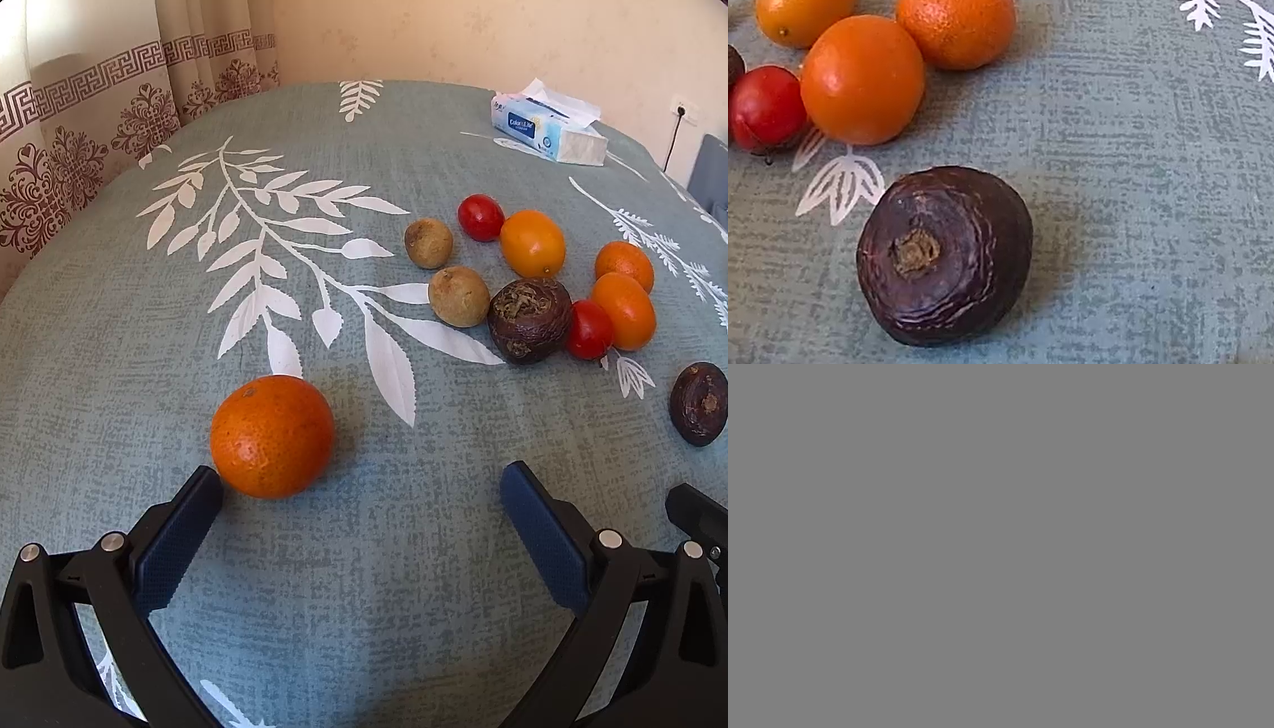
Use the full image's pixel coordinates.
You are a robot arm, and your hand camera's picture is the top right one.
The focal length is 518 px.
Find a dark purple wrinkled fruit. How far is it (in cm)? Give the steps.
Position in the image: (945, 254)
Endpoints: (943, 166), (943, 345)
Size in pixels = 345 − 166 = 179 px
Real size ≈ 3.8 cm
Depth = focal length × real size / size in pixels = 518 × 3.8 / 179 = 11.0 cm
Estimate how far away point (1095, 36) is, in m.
0.173
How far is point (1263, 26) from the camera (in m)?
0.174
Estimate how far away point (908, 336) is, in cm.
10.9
